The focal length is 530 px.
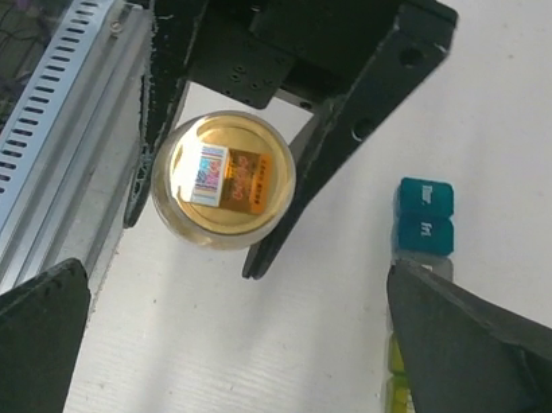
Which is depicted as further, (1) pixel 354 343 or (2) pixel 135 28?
(2) pixel 135 28

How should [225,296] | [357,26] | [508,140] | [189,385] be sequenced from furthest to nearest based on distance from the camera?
1. [508,140]
2. [225,296]
3. [189,385]
4. [357,26]

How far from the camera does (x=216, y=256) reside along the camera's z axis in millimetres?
386

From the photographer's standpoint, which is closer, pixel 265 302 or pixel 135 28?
pixel 265 302

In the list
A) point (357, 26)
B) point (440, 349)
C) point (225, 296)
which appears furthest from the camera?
point (225, 296)

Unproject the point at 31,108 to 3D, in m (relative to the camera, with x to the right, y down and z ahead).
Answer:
(-0.206, -0.083, 0.429)

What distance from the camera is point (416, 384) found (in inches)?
5.09

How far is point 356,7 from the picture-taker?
0.587 ft

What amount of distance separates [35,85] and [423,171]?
0.333m

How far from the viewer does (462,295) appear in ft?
0.384

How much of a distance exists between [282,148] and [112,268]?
0.256m

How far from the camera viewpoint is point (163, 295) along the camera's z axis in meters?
0.371

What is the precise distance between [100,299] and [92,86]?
18.7cm

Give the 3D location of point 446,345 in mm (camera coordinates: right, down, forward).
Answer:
(35, 29, 111)

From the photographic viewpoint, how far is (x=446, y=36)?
6.72 inches

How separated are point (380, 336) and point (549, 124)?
0.239 m

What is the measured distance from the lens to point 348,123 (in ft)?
0.638

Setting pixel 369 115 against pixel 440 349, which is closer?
pixel 440 349

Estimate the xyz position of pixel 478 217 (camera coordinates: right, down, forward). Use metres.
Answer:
(0.156, 0.008, 0.413)

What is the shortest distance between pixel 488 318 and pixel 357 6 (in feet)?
0.386

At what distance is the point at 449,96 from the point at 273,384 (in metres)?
0.281

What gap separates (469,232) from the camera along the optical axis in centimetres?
40.8

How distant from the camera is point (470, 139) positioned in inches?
17.38
